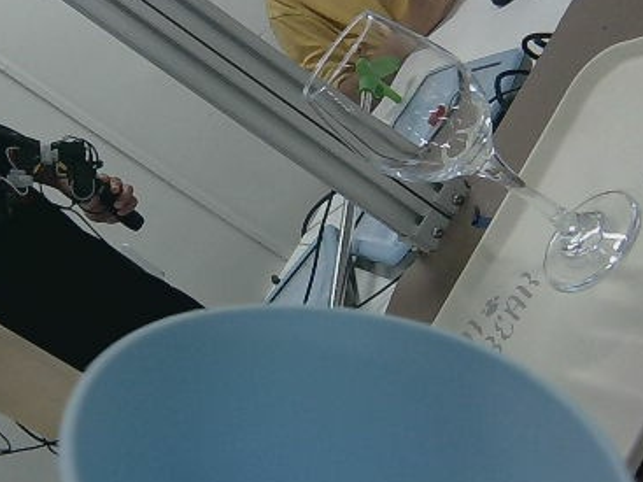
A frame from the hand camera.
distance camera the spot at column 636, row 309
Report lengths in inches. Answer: Roughly 17.6 in from the viewpoint.
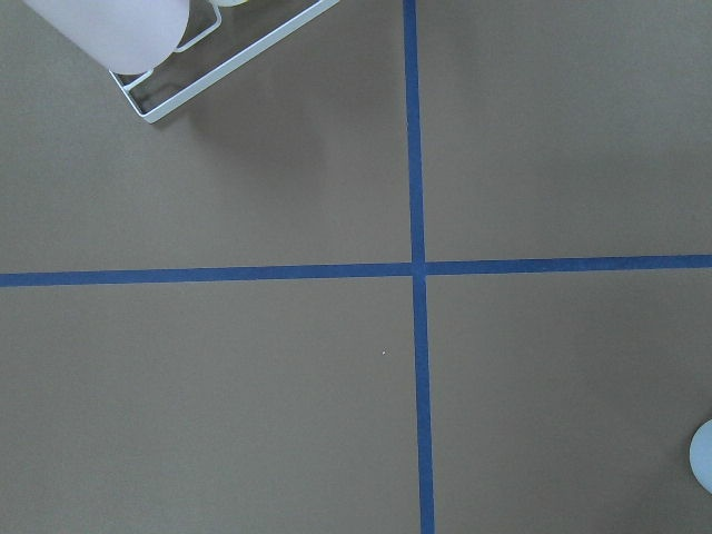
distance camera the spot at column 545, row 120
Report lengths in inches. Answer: Roughly 15.5 in from the viewpoint.
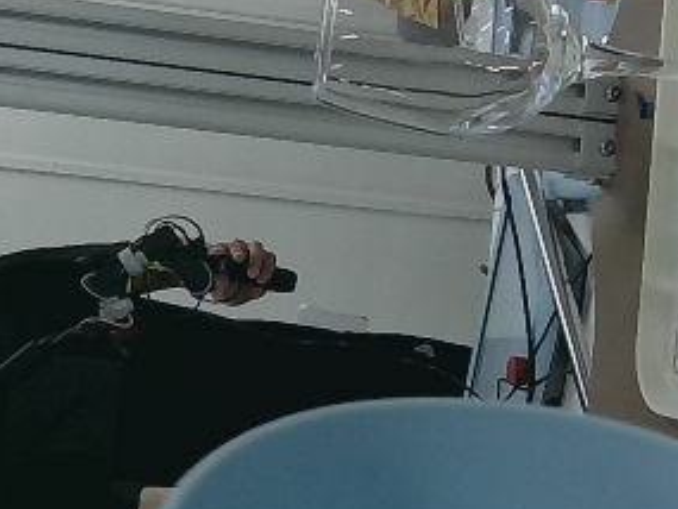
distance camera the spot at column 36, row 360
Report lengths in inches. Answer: Roughly 47.7 in from the viewpoint.
